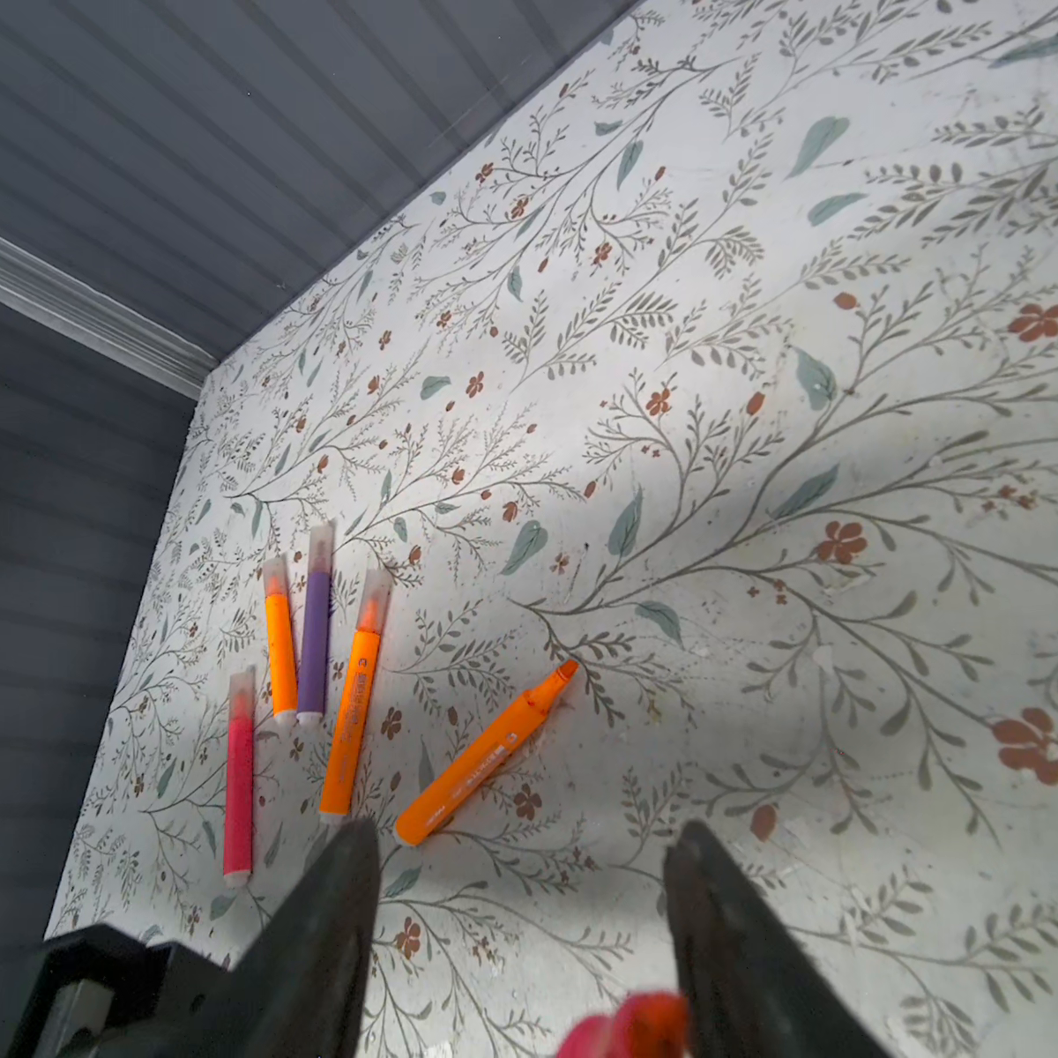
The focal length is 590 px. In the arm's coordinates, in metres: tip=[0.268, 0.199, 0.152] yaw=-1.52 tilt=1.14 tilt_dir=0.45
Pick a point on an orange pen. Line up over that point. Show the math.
Orange pen: pixel (523, 718)
Going straight down, the gripper lands at: (799, 864)
Error right in the picture ≈ -0.102 m
Error up in the picture ≈ 0.054 m
Picture right, in the arm's axes = (cos(yaw), sin(yaw)) = (cos(-1.52), sin(-1.52)) = (0.051, -0.999)
Picture up, in the arm's axes = (-sin(yaw), cos(yaw)) = (0.999, 0.051)
Move = error right * picture right + error up * picture up = -0.102 * (0.051, -0.999) + 0.054 * (0.999, 0.051) = (0.049, 0.105) m
New position = tip + move = (0.268, 0.199) + (0.049, 0.105) = (0.317, 0.304) m
Length of the move = sqrt(0.049^2 + 0.105^2) = 0.116 m
Lined up before the move (within 0.02 m)? 0.116 >= 0.02, so no
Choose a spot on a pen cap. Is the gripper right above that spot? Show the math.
Pen cap: pixel (376, 589)
Going straight down, the gripper lands at: (799, 864)
Error right in the picture ≈ -0.217 m
Error up in the picture ≈ 0.143 m
Picture right, in the arm's axes = (cos(yaw), sin(yaw)) = (cos(-1.52), sin(-1.52)) = (0.051, -0.999)
Picture up, in the arm's axes = (-sin(yaw), cos(yaw)) = (0.999, 0.051)
Move = error right * picture right + error up * picture up = -0.217 * (0.051, -0.999) + 0.143 * (0.999, 0.051) = (0.132, 0.224) m
New position = tip + move = (0.268, 0.199) + (0.132, 0.224) = (0.400, 0.423) m
Length of the move = sqrt(0.132^2 + 0.224^2) = 0.260 m
Lined up (within 0.02 m)? 0.260 >= 0.02, so no
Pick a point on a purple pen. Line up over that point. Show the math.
Purple pen: pixel (317, 604)
Going straight down, the gripper lands at: (799, 864)
Error right in the picture ≈ -0.282 m
Error up in the picture ≈ 0.151 m
Picture right, in the arm's axes = (cos(yaw), sin(yaw)) = (cos(-1.52), sin(-1.52)) = (0.051, -0.999)
Picture up, in the arm's axes = (-sin(yaw), cos(yaw)) = (0.999, 0.051)
Move = error right * picture right + error up * picture up = -0.282 * (0.051, -0.999) + 0.151 * (0.999, 0.051) = (0.136, 0.289) m
New position = tip + move = (0.268, 0.199) + (0.136, 0.289) = (0.404, 0.488) m
Length of the move = sqrt(0.136^2 + 0.289^2) = 0.319 m
Lined up before the move (within 0.02 m)? 0.319 >= 0.02, so no
